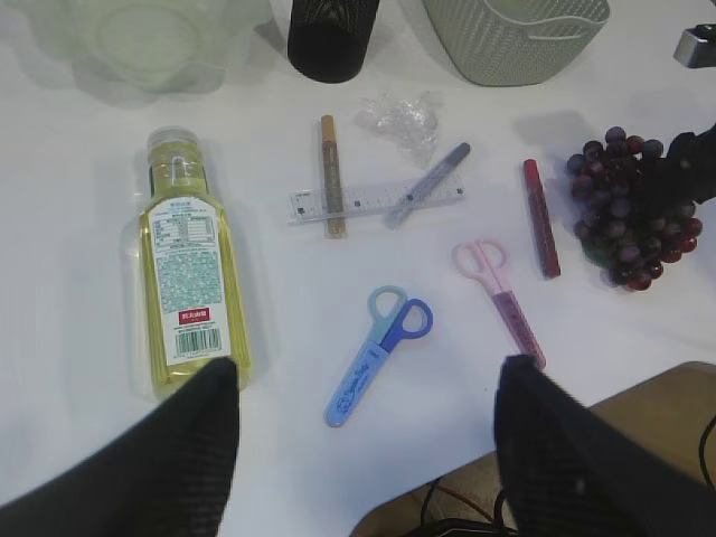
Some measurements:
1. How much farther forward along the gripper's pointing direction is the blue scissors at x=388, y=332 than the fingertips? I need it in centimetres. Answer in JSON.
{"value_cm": 27.2}
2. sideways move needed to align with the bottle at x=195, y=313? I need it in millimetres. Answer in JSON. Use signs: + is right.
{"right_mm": -105}
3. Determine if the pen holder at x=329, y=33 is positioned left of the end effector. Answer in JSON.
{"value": true}
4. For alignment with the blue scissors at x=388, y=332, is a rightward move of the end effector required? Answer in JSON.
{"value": true}
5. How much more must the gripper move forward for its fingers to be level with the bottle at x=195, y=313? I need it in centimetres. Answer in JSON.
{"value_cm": 20.3}
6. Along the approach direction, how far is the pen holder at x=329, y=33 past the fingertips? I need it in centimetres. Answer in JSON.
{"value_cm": 44.1}
